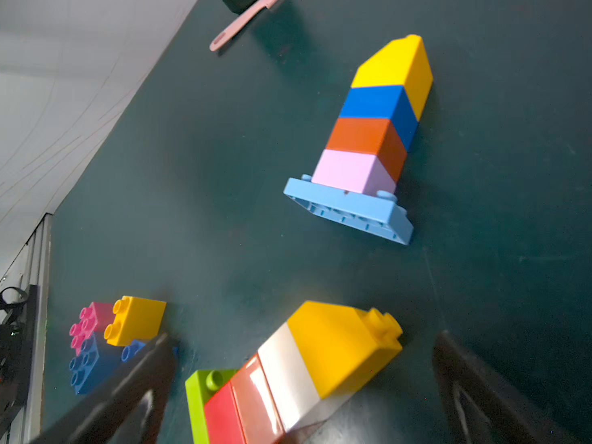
### The pink brick located at (354, 172) right of the gripper? (Y/N)
Y.

### The yellow brick located at (346, 338) right of the gripper? (Y/N)
Y.

### Tell me whether the jaws would still fall short of the pink brick located at (354, 172) once pushed 10 centimeters along their axis. (Y/N)
N.

### If I'm looking through this camera, how far away is the yellow brick located at (346, 338) (centimeters)?
10.2 centimeters.

### Looking at the wrist camera feed, what's the up/down separation between the pink brick located at (354, 172) and the gripper's pointing line (centimeters)?
Up: 3.8 centimeters.

